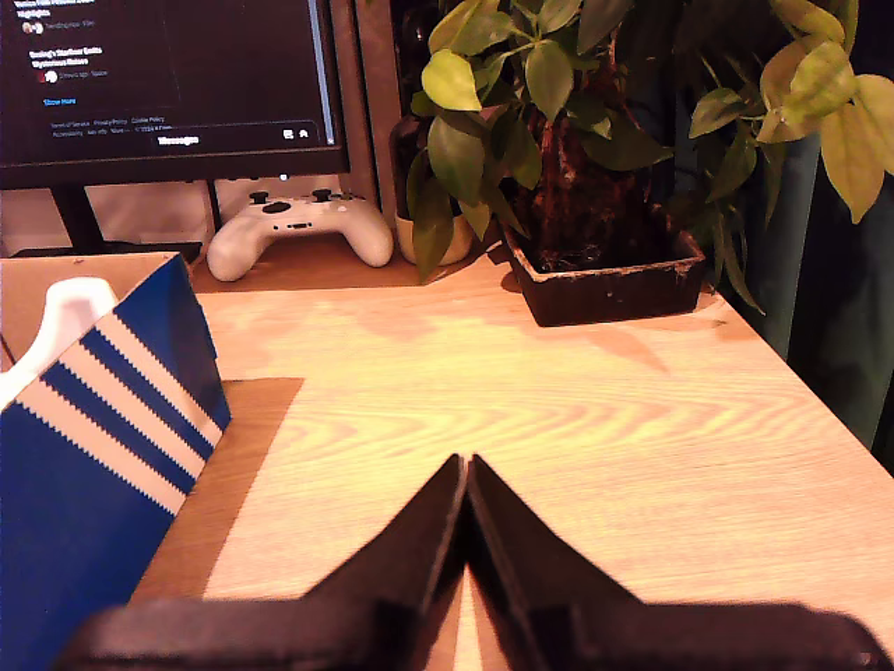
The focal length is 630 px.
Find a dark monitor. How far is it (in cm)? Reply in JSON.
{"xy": [168, 85], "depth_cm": 41.6}
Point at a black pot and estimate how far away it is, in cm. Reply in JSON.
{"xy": [609, 280], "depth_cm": 43.2}
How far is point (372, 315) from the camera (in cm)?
48.3
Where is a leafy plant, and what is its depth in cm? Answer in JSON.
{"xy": [560, 97], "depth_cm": 35.8}
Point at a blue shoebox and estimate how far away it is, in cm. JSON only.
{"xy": [98, 463], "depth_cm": 26.0}
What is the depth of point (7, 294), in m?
0.332
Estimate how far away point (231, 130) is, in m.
0.425
